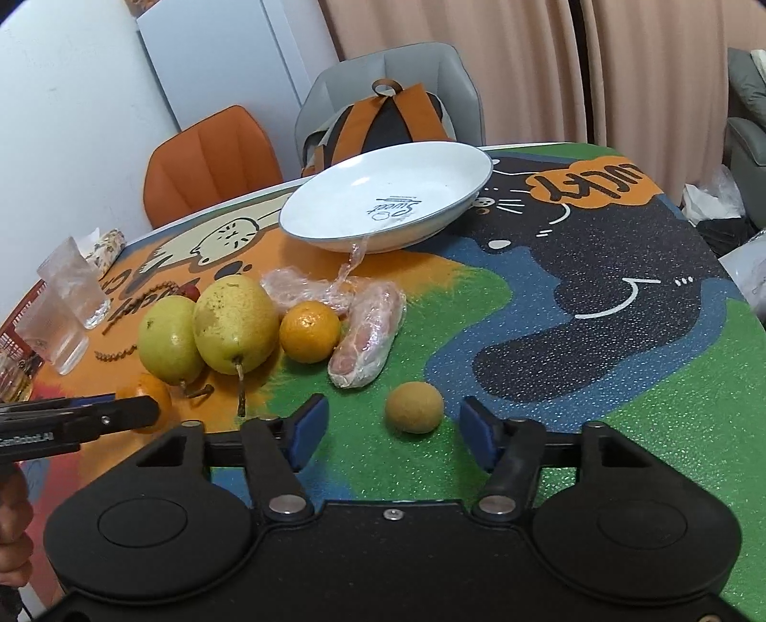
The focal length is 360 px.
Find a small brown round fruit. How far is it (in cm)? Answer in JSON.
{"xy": [415, 407], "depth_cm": 16.4}
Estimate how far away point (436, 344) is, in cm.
21.3
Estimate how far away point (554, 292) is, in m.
0.218
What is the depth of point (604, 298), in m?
0.202
